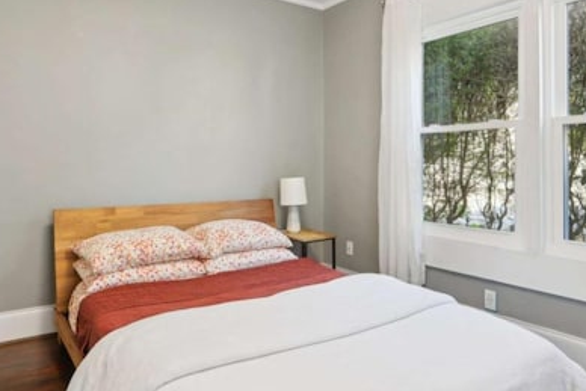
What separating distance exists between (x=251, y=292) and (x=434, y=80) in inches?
83.3

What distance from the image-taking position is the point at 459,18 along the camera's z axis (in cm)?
312

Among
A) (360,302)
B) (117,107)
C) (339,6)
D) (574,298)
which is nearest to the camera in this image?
(360,302)

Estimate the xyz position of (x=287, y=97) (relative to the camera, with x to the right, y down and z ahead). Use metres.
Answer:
(-0.05, -0.90, 4.05)

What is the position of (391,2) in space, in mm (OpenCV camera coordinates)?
(749, -1478, 3378)

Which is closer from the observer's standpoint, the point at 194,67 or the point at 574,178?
the point at 574,178

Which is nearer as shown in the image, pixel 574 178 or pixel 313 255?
pixel 574 178

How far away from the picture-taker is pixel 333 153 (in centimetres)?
422

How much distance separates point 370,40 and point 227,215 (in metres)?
1.88

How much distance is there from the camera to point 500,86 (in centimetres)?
300

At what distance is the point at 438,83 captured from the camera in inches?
133

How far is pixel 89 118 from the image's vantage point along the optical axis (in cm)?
308

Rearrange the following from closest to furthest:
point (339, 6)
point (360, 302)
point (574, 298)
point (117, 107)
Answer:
point (360, 302) < point (574, 298) < point (117, 107) < point (339, 6)

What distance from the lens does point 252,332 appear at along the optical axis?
5.91ft

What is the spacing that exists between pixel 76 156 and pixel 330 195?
2221 mm

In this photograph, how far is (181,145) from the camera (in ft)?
11.5

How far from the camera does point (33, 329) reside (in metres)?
3.00

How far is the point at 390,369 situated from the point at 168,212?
223 cm

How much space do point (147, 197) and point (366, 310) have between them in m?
1.97

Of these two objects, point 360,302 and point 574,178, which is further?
point 574,178

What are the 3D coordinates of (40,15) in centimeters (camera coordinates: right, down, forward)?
(-168, -119, 286)

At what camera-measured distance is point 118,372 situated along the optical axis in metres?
1.65

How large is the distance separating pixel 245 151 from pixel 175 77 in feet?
2.75
